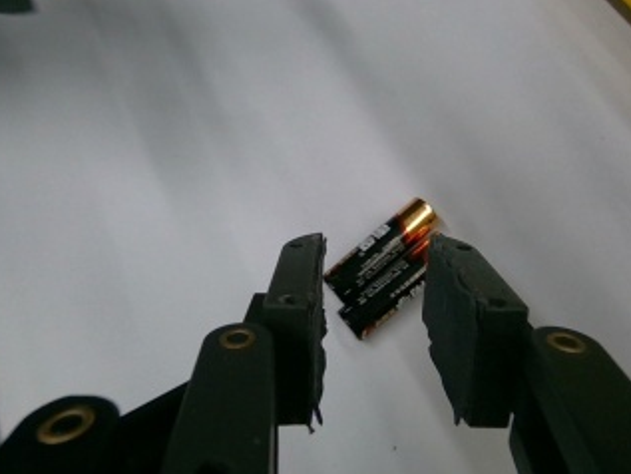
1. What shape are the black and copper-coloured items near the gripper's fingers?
Small cylinders
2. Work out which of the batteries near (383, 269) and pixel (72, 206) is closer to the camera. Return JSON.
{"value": "batteries near (383, 269)"}
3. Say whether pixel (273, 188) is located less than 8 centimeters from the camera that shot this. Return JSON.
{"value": false}
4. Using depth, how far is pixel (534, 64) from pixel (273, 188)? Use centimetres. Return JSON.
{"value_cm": 13.0}
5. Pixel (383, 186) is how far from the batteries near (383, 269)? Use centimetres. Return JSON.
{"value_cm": 4.2}
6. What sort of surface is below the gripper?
It is a plain, pale white or grey surface with soft shadows on it.
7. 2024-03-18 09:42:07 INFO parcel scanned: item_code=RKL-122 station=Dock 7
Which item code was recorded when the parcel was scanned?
The item code recorded was RKL-122.
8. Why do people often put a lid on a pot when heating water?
A lid keeps the heat in, so the water boils sooner.
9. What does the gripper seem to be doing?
Reaching to pick up batteries
